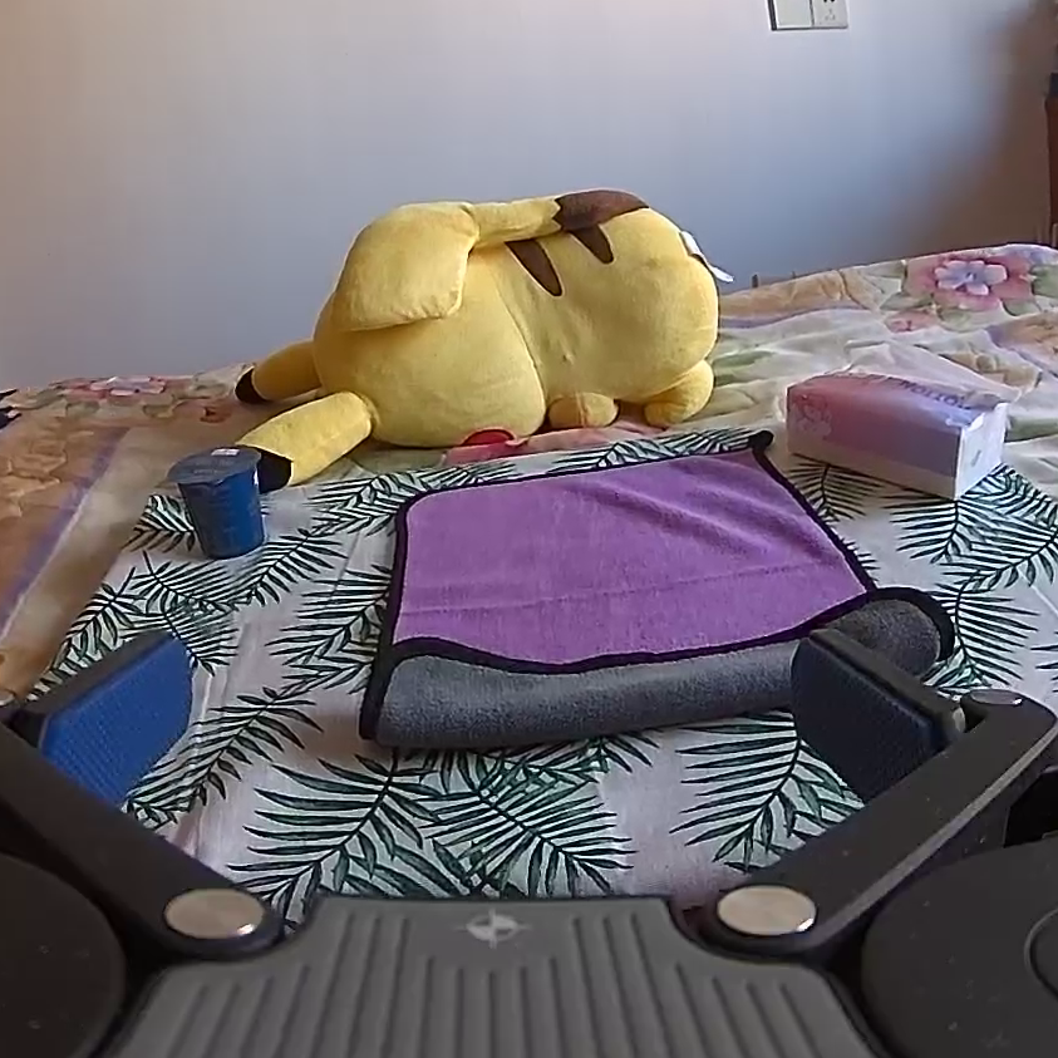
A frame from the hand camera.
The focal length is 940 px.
If a slot were just wide enough for the yellow plush toy to pass through, could the tissue pack pass through it too?
a) yes
b) no
a)
Suppose someone stood far beyond both objects, looking straight back toward the camera. Which would be nearer to them, the yellow plush toy or the grey underside?
a) the yellow plush toy
b) the grey underside
a)
Drag the blue cup horizontally toward the nearest side edge of the frame. Which of its sides is at the front, left or right?
a) right
b) left
b)
Shooting from very close at one fixed distance, which of the blue cup or the yellow plush toy would need more photos stitched together to cover all of it?
a) the blue cup
b) the yellow plush toy
b)
If they were matching objects, which would take up more pixels in this wrist-camera shot, the grey underside or the blue cup?
a) the grey underside
b) the blue cup
a)
If the picture were mirrored top-to-bottom, would the yellow plush toy then sit nearer the top edge than the blue cup?
a) yes
b) no
b)
